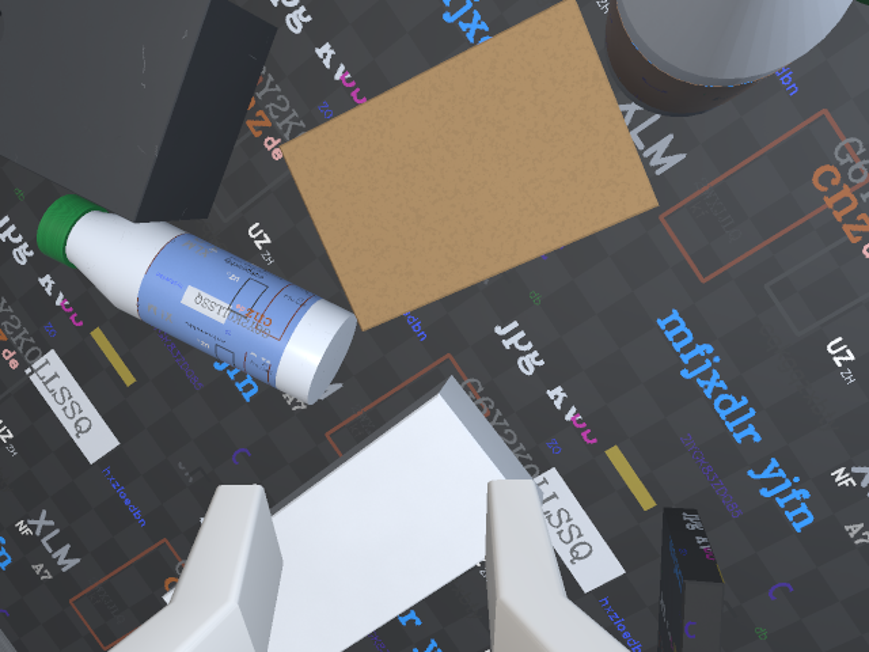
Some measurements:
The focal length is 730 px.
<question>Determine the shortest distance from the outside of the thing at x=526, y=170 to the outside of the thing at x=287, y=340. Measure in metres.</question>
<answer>0.005 m.</answer>
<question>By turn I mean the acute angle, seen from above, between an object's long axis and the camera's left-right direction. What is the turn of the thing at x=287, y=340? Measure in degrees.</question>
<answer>24 degrees.</answer>
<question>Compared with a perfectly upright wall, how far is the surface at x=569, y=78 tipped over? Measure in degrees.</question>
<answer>90 degrees.</answer>
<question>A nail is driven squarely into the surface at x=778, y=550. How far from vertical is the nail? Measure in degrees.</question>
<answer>0 degrees.</answer>
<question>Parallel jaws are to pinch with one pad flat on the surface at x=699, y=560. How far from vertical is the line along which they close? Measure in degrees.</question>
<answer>90 degrees.</answer>
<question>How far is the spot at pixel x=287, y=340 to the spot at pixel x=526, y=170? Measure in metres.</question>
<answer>0.114 m.</answer>
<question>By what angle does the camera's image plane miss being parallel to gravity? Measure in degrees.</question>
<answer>75 degrees.</answer>
